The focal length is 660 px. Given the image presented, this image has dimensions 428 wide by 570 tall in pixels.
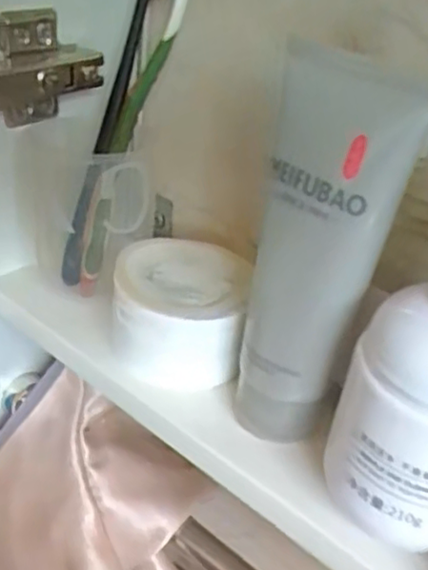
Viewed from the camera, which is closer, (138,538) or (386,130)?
(386,130)

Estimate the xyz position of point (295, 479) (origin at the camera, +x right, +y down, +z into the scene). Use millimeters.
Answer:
(33, 78, 261)

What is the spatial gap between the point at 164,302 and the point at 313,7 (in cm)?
14.7

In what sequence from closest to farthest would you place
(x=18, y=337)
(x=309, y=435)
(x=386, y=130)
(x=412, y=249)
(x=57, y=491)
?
1. (x=386, y=130)
2. (x=412, y=249)
3. (x=309, y=435)
4. (x=57, y=491)
5. (x=18, y=337)

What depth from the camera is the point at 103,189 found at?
0.295m

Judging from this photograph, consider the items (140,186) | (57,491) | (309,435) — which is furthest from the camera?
(57,491)

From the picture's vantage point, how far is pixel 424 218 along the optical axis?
0.768 ft

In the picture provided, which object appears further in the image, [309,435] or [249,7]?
[249,7]

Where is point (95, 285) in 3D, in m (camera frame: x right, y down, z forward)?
(-0.059, 0.000, 0.332)

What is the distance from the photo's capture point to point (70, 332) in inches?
12.54

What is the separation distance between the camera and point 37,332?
0.327 m

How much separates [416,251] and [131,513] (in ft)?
0.638

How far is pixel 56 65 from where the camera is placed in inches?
12.10

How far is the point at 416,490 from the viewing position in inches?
8.16

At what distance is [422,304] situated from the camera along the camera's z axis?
205mm

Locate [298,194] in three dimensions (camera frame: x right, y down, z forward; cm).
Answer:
(2.9, -3.0, 22.4)

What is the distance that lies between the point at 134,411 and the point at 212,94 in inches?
6.48

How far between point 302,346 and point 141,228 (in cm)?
11.1

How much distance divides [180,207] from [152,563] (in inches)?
7.71

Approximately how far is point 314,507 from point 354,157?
132 millimetres

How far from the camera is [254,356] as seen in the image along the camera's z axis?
259 millimetres

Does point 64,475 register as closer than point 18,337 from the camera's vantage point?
Yes

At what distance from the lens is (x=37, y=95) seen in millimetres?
303
